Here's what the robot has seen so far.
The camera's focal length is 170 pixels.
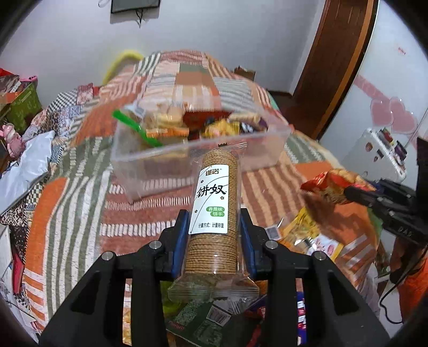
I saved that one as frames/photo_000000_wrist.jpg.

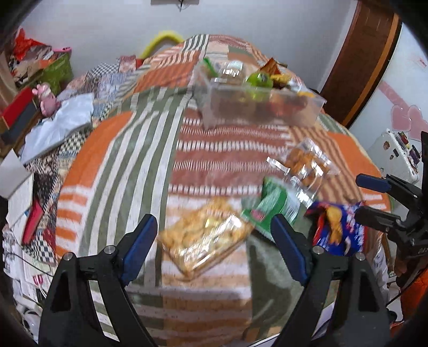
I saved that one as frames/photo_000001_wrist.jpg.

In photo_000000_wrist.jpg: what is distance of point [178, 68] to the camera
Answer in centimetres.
Approx. 47.5 cm.
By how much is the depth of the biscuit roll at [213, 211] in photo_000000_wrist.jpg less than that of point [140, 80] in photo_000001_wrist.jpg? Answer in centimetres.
30.5 cm.
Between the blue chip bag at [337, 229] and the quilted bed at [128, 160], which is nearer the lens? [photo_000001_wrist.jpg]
The blue chip bag.
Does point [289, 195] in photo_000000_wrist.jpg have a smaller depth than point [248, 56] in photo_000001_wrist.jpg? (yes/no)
Yes.
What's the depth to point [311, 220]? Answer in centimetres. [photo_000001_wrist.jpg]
Approx. 16.8 cm.
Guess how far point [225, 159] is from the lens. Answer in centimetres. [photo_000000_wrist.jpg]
Approx. 13.9 cm.
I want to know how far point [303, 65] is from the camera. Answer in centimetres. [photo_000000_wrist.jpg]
Approx. 164.7 cm.
